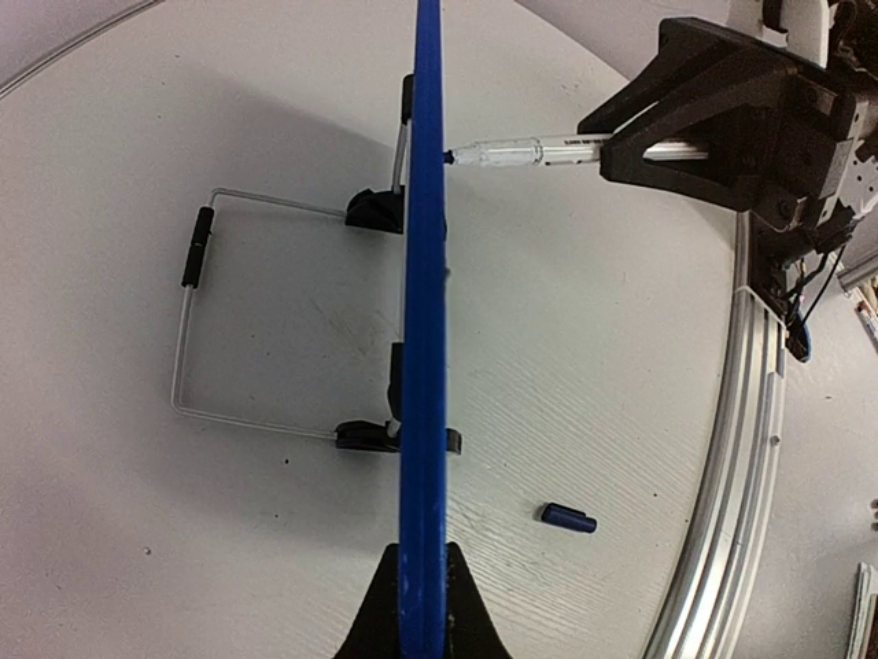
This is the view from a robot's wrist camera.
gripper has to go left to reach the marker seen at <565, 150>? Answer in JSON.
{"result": false}

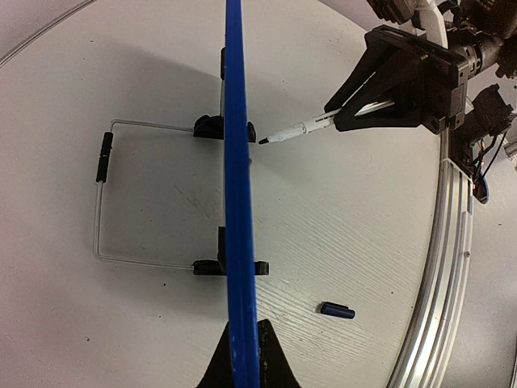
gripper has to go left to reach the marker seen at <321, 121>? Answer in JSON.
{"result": false}

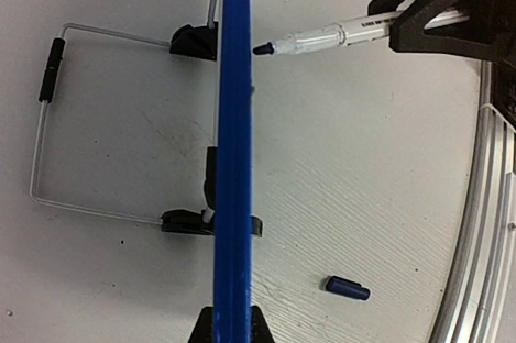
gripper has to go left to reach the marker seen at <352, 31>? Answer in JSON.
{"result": false}

